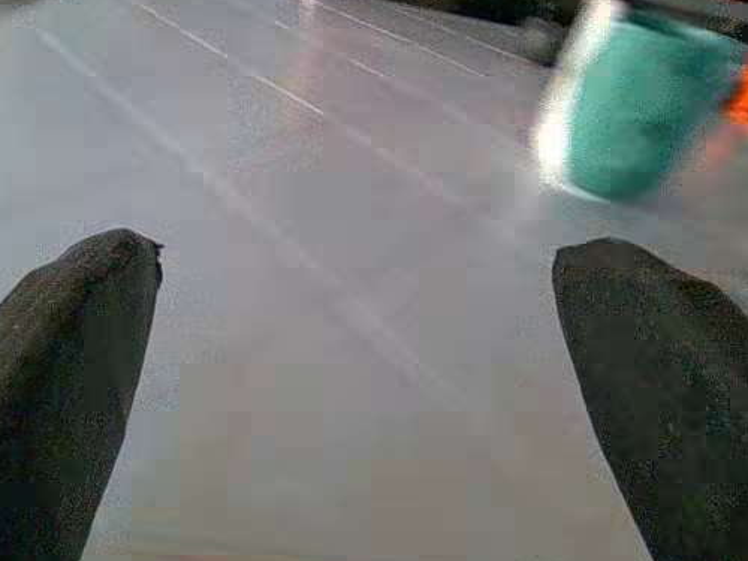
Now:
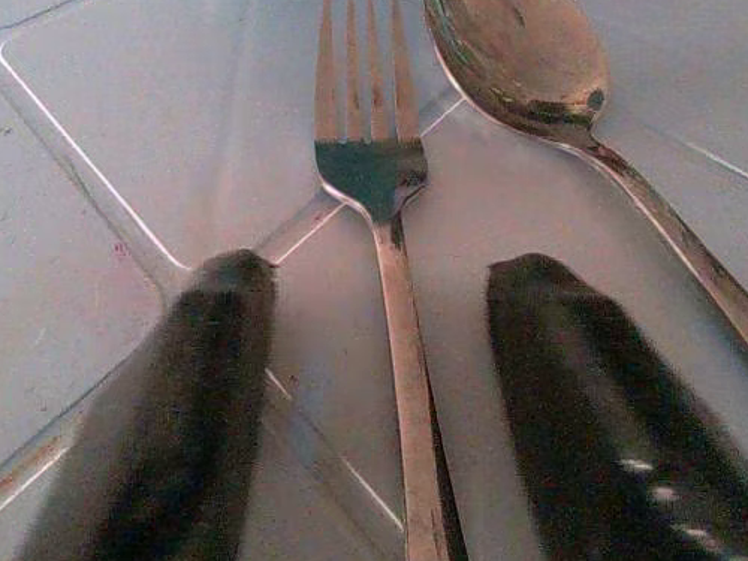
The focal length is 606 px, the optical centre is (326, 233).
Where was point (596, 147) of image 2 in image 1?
out of view
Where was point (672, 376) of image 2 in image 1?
on the gripper
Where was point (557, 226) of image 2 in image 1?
out of view
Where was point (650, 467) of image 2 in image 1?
on the gripper
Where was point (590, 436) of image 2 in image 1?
on the gripper
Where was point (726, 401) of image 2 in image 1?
out of view
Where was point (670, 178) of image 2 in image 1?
out of view
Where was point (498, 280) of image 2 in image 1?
on the gripper
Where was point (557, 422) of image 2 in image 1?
on the gripper
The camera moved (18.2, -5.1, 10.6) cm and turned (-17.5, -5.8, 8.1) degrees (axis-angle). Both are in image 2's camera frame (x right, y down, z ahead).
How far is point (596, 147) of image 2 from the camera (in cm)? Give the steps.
Same point in image 1: out of view, so can't triangulate
Estimated depth ≈ 13.0 cm
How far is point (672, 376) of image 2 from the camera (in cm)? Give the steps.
Same point in image 1: it moves with the camera, so can't triangulate
Estimated depth ≈ 7.0 cm
